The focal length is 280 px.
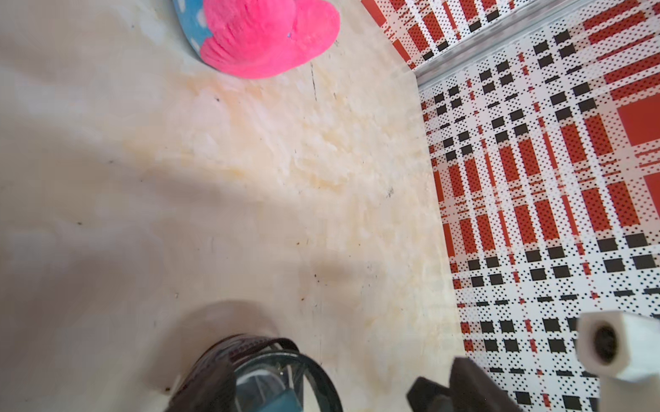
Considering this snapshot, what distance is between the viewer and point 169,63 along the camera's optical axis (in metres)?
0.180

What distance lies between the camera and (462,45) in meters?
0.617

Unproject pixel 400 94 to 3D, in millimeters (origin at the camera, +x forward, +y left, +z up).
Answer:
(515, -130, 189)

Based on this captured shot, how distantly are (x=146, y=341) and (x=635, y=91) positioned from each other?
0.704 metres

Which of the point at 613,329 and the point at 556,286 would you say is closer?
the point at 613,329

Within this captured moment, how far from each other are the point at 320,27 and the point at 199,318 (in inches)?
7.62

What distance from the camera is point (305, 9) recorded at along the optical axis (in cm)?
19.9

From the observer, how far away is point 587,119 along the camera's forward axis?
48.0 cm

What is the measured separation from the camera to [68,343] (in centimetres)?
11.6

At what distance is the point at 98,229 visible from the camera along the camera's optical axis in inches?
5.21

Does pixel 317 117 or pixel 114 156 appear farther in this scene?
pixel 317 117

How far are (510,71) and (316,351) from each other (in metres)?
0.642

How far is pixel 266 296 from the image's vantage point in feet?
0.627

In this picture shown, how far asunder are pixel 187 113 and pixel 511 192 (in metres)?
0.567

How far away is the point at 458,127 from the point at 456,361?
0.631 metres

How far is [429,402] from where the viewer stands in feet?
0.434

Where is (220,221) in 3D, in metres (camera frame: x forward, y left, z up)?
(0.180, 0.068, -0.009)

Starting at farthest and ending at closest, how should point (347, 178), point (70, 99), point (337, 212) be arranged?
point (347, 178) > point (337, 212) > point (70, 99)

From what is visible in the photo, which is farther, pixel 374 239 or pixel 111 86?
pixel 374 239

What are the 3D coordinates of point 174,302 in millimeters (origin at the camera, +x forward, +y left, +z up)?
(148, 80, -47)

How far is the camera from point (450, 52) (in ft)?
2.074

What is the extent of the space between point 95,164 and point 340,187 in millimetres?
195

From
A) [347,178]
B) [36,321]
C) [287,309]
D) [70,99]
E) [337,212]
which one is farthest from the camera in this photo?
[347,178]
